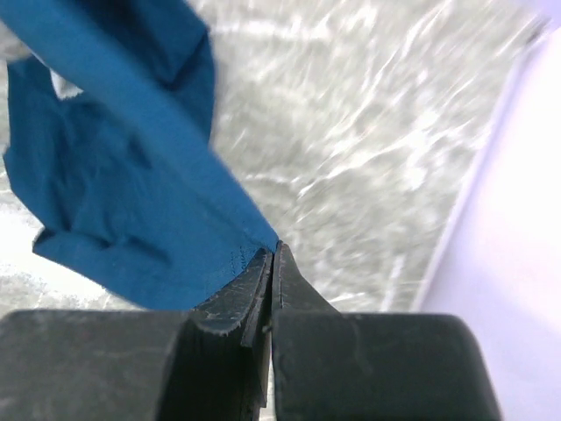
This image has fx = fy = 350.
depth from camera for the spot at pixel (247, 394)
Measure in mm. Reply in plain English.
Around 69 mm.
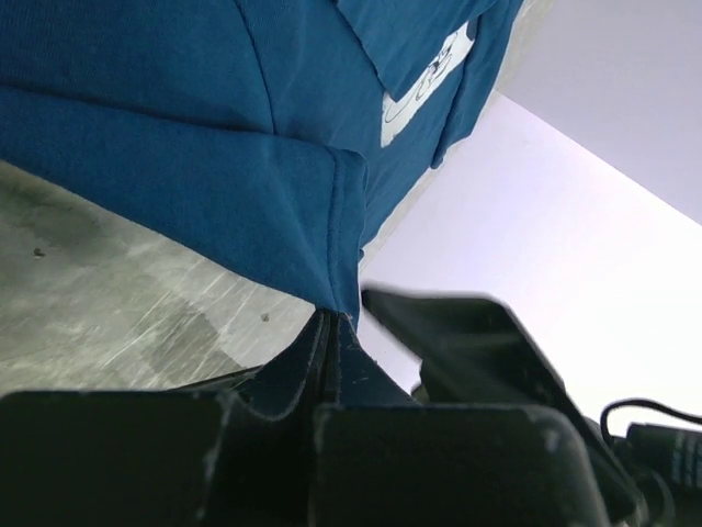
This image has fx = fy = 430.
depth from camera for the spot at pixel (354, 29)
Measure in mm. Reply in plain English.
Around 188 mm.
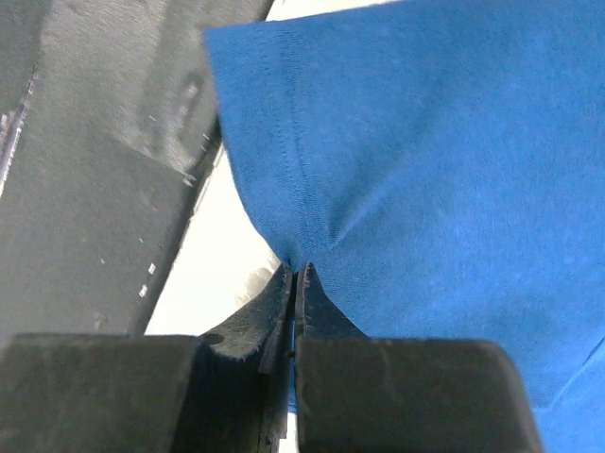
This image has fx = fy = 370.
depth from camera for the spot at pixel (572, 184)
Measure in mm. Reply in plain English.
Around 141 mm.
